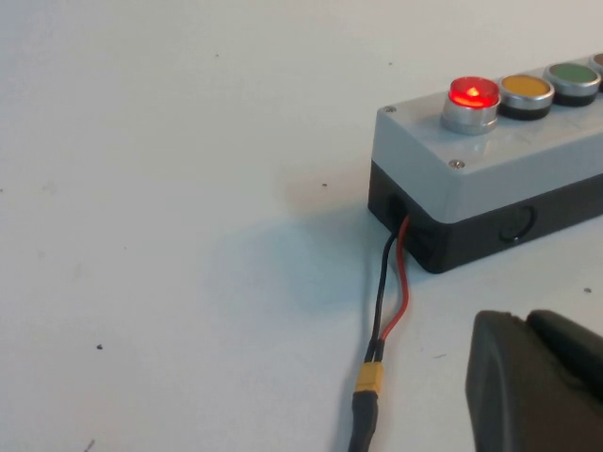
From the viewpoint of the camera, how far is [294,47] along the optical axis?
540mm

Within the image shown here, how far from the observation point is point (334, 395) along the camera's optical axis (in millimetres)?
252

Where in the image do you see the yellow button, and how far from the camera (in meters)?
[525,89], 0.296 meters

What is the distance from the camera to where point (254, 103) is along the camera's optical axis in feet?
1.508

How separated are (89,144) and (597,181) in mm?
333

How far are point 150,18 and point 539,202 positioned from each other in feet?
1.512

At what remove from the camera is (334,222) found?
0.344 meters

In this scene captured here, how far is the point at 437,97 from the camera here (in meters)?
0.315

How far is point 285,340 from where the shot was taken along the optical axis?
0.276 metres

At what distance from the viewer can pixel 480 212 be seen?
289 millimetres

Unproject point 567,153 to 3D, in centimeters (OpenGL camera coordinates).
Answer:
(13.8, 4.1, -29.1)

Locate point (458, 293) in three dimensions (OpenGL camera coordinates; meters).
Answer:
(0.085, -0.031, -0.299)

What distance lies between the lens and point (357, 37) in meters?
0.556

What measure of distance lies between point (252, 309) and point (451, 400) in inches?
4.12

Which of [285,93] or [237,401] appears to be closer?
[237,401]

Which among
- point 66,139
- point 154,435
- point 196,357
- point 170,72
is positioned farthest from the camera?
point 170,72

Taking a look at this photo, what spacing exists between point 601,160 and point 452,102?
94 millimetres

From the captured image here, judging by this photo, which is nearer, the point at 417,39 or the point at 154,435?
the point at 154,435
